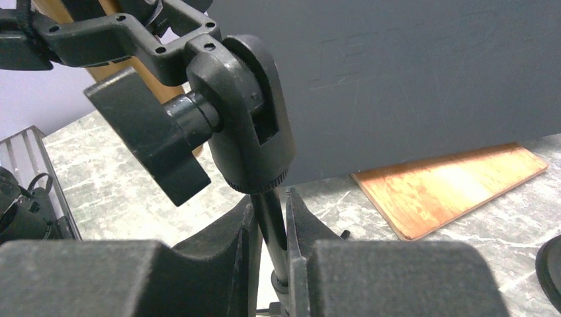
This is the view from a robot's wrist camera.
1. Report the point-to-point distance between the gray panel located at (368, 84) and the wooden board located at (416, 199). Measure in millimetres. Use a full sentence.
The distance from the gray panel located at (368, 84) to the wooden board located at (416, 199) is 157 mm.
